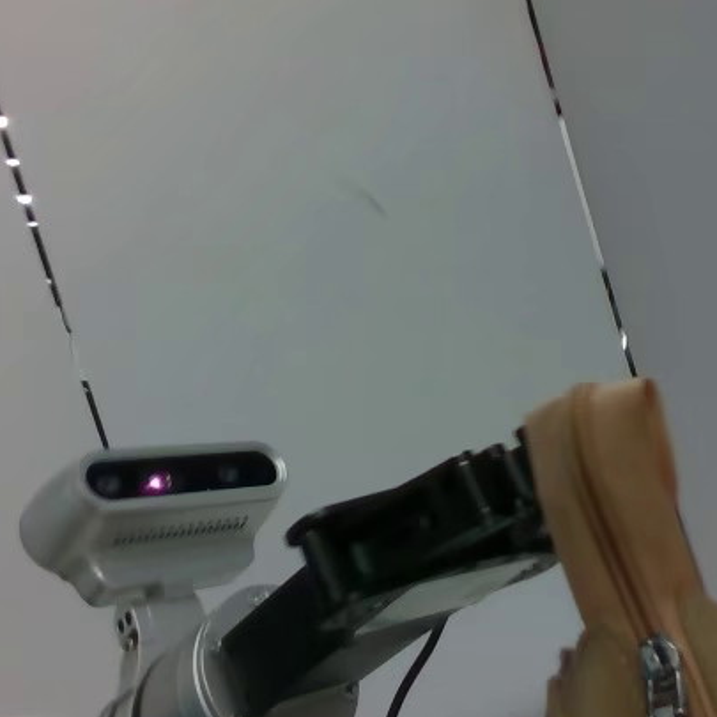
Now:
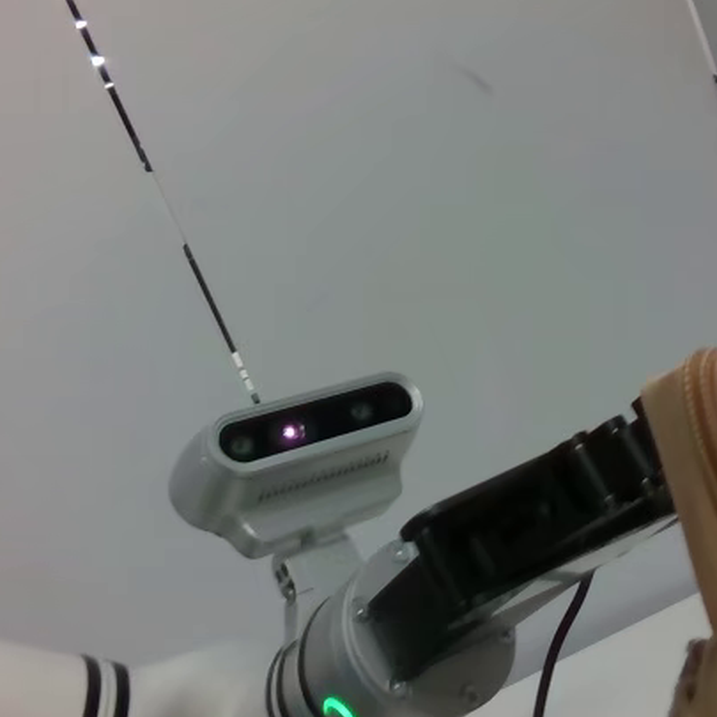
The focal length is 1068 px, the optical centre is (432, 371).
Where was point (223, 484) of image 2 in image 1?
[82, 520]
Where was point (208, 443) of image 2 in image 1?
[73, 478]
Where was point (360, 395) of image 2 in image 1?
[228, 459]
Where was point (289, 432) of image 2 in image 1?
[155, 483]
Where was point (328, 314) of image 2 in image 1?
[208, 425]
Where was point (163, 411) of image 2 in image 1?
[24, 502]
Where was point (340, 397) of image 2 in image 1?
[210, 456]
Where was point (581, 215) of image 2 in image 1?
[464, 363]
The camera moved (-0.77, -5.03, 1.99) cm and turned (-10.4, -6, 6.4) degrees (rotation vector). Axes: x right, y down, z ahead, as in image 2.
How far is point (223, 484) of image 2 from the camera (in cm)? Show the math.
In image 1: (82, 520)
Lens distortion: small
With the camera's turn undone = (82, 520) rotated by (10.4, 6, -6.4) degrees = (213, 354)
Disparity in y = 354 - 484 = -130 px
Pixels from centre = 354 - 371 = -17 px
Depth = (focal length × move down - pixels from centre × move ahead) / disparity = (1068 × (-5.03) - (-17) × 1.99) / (-130) = (-5372.04 - (-33.83)) / (-130) = -5338.21 / (-130) = 41.1 cm
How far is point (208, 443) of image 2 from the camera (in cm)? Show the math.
In image 1: (73, 478)
Lens distortion: small
With the camera's turn undone = (73, 478) rotated by (10.4, 6, -6.4) degrees = (198, 316)
Disparity in y = 316 - 443 = -127 px
Pixels from centre = 316 - 371 = -55 px
Depth = (focal length × move down - pixels from centre × move ahead) / disparity = (1068 × (-5.03) - (-55) × 1.99) / (-127) = (-5372.04 - (-109.45)) / (-127) = -5262.59 / (-127) = 41.4 cm
